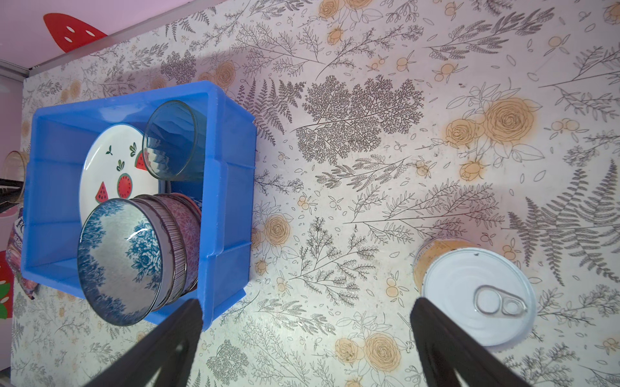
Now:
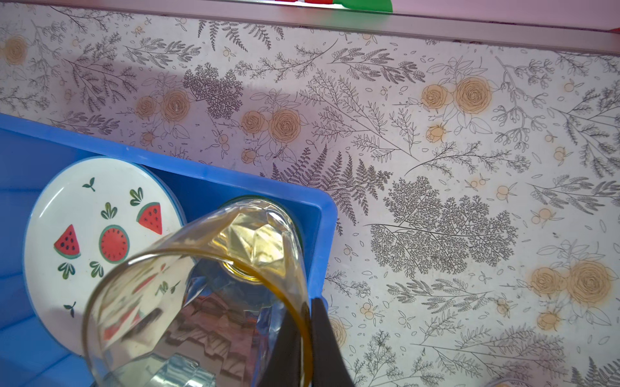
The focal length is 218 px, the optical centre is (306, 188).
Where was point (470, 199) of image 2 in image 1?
[374, 80]
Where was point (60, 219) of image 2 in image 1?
[96, 179]
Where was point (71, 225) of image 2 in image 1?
[102, 182]
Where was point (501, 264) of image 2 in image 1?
[412, 129]
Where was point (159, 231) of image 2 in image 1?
[146, 168]
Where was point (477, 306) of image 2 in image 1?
[397, 174]
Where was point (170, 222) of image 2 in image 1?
[151, 159]
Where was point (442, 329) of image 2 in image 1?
[369, 203]
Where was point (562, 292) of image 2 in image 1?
[480, 138]
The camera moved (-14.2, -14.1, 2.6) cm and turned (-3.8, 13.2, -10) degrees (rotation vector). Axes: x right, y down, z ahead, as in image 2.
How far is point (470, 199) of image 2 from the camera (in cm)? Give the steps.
In image 1: (374, 80)
Lens distortion: small, but non-square pixels can throw off triangulation
Depth by eye ≈ 24.4 cm
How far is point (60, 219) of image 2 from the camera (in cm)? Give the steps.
In image 1: (96, 179)
Lens distortion: small
Without the rotation = (96, 179) rotated by (3.8, -13.2, 10) degrees = (-27, 105)
Parallax in y = 105 - 219 = -114 px
Pixels from centre = 105 - 188 = -83 px
Depth = (focal length × move down - pixels from centre × move ahead) / parallax = (218 × (-14.1) - (-83) × 2.6) / (-114) = (-3073.8 - (-215.8)) / (-114) = -2858 / (-114) = 25.1 cm
